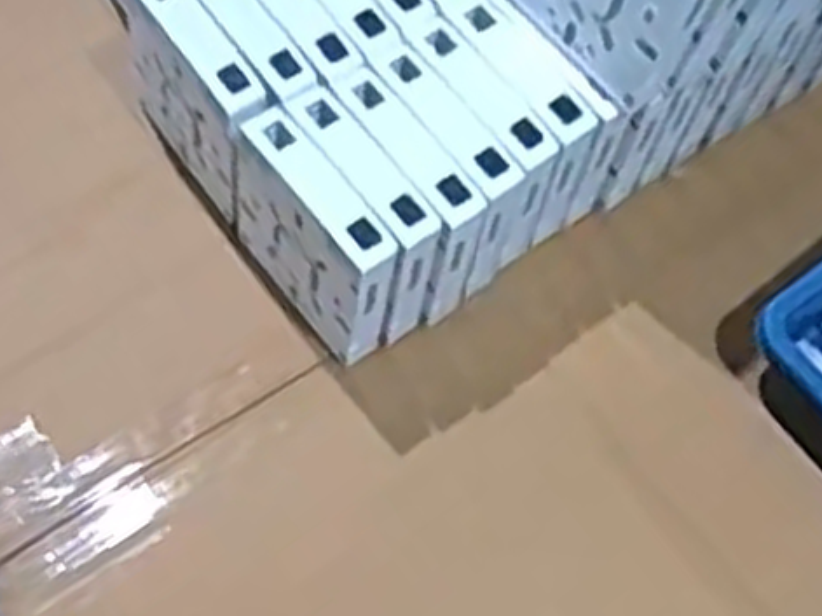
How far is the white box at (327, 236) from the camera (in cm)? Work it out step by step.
Opposite edges: (238, 142), (382, 327)
Actual span ~ 10.2 cm
Span in the image = sqrt((382 - 238)**2 + (327 - 142)**2) = 234 px
Focal length ~ 1270 px
Distance from the camera = focal length * actual span / span in the image = 1270 * 10.2 / 234 = 55.4 cm
